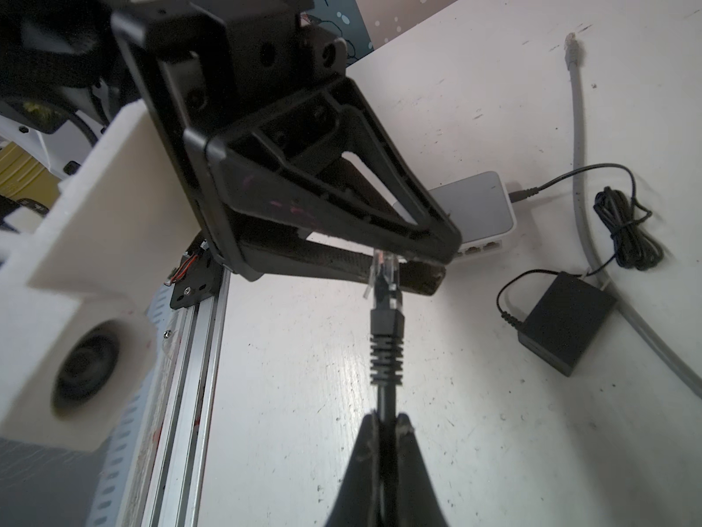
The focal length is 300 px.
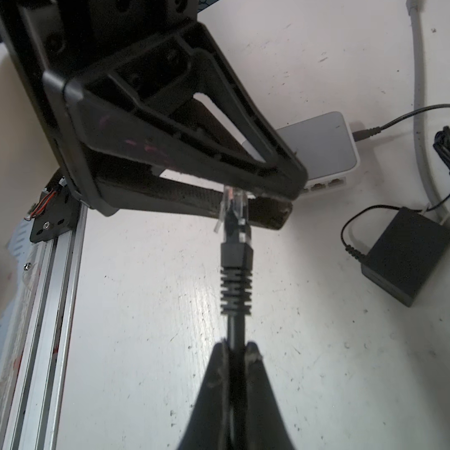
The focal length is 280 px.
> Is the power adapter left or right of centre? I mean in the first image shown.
Right.
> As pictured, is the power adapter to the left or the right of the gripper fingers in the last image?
Right.
